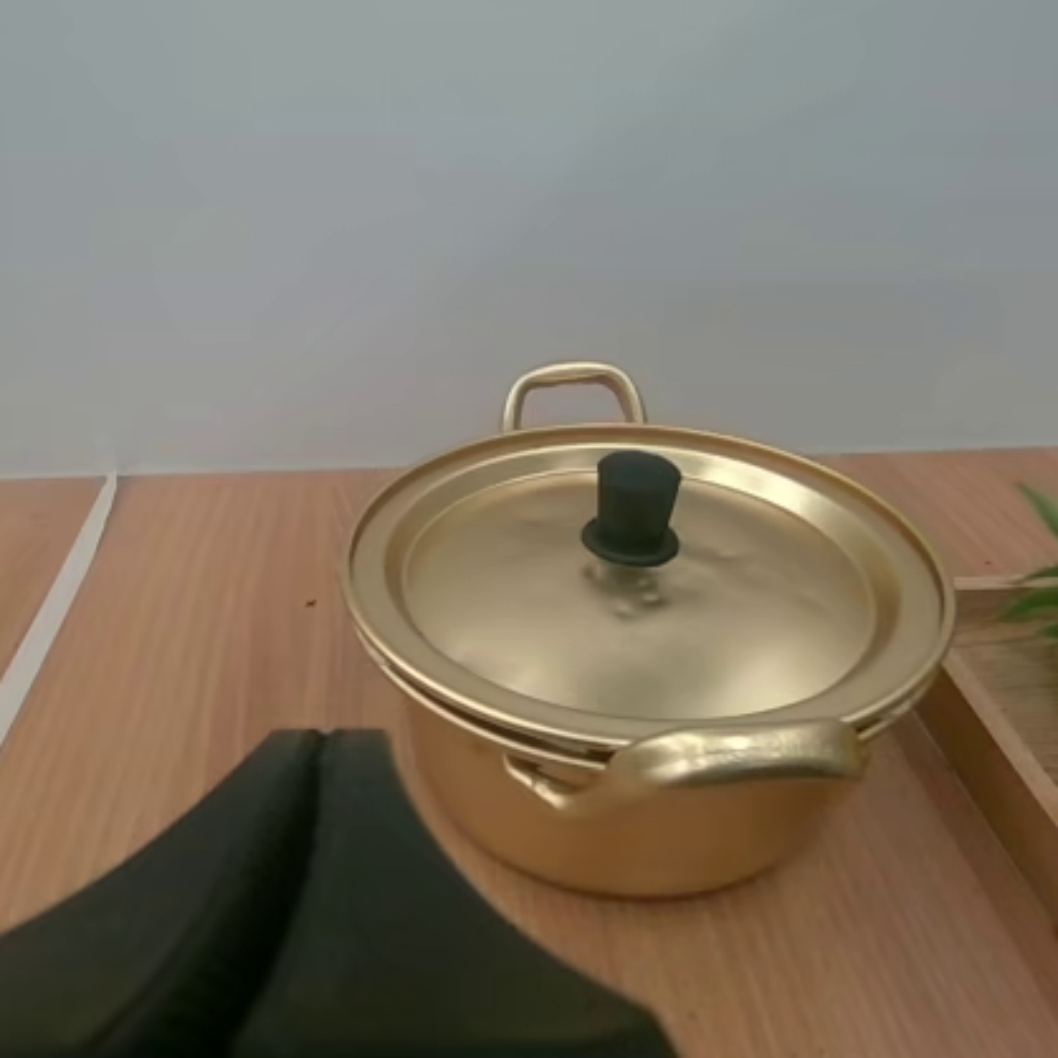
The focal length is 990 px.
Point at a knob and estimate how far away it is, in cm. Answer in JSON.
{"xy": [636, 482], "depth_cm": 26.9}
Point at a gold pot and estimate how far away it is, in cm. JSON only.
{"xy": [649, 634], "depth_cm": 25.2}
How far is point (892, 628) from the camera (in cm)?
25.5
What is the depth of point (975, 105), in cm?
41.5
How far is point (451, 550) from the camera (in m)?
0.299
